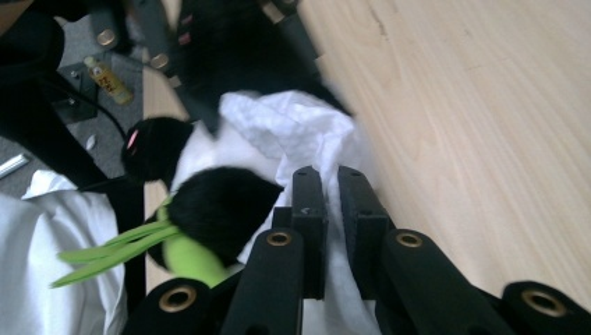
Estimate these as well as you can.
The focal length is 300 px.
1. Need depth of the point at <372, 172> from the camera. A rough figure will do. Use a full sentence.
From where the picture was taken, the point at <372, 172> is about 10 inches away.
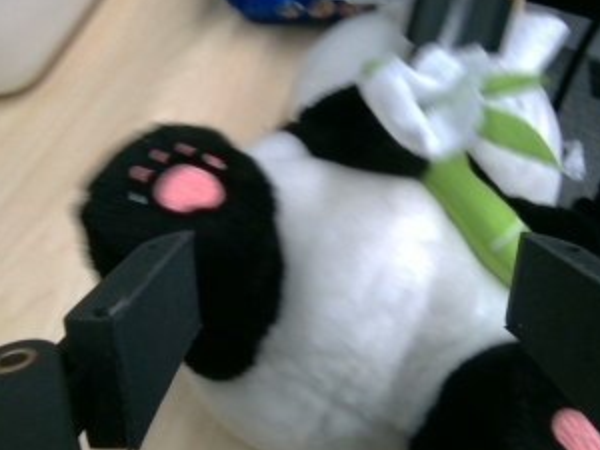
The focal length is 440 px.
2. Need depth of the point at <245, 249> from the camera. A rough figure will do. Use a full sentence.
From where the picture was taken, the point at <245, 249> is about 5 inches away.
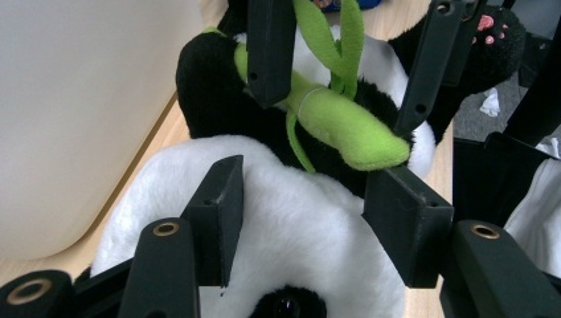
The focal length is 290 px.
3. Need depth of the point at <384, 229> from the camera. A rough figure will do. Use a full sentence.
From where the picture was taken, the point at <384, 229> is about 3 inches away.
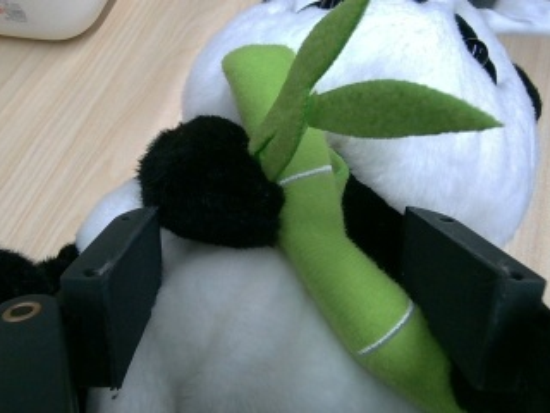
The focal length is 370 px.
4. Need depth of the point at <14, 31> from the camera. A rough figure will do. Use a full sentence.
From where the picture was taken, the point at <14, 31> is about 10 inches away.
